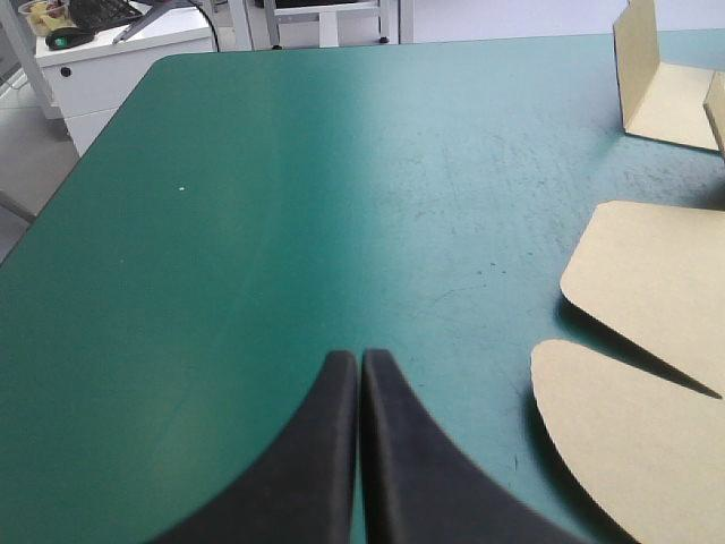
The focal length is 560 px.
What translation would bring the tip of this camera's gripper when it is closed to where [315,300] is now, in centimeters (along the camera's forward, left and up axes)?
(25.9, 3.0, -0.7)

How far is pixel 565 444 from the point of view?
11.35 inches

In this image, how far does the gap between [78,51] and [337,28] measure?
3.740 feet

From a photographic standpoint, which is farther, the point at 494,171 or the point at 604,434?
the point at 494,171

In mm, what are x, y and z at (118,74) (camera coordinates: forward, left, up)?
(1278, 542, 385)

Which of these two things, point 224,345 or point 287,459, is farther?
point 224,345

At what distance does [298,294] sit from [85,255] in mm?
173

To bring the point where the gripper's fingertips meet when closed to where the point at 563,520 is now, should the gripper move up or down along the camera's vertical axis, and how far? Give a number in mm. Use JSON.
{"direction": "down", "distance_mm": 97}

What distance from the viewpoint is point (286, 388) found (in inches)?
12.82

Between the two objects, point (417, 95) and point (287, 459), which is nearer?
point (287, 459)

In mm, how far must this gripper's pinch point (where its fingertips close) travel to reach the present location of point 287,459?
45

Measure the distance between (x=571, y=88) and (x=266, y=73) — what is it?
0.35m

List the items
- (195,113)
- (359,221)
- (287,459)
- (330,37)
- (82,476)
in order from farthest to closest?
(330,37)
(195,113)
(359,221)
(82,476)
(287,459)

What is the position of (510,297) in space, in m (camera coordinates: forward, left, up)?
(0.372, -0.101, -0.035)

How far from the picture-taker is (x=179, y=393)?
1.071 ft

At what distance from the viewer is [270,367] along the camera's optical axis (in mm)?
338

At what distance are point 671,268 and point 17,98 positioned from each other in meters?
2.47

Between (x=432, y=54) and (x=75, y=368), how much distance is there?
534 millimetres

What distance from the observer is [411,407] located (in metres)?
0.09

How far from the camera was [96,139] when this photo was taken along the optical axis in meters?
0.56

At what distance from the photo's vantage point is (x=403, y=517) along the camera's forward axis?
0.06m

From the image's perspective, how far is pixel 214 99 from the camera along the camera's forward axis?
2.055 feet

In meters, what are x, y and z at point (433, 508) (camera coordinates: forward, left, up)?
(0.064, -0.009, -0.030)

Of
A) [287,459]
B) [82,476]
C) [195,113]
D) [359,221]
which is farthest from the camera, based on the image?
[195,113]

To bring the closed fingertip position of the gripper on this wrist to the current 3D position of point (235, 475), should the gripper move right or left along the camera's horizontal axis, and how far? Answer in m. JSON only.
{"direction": "left", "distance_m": 0.064}

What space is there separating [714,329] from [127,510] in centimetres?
34.4

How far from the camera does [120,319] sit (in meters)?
0.38
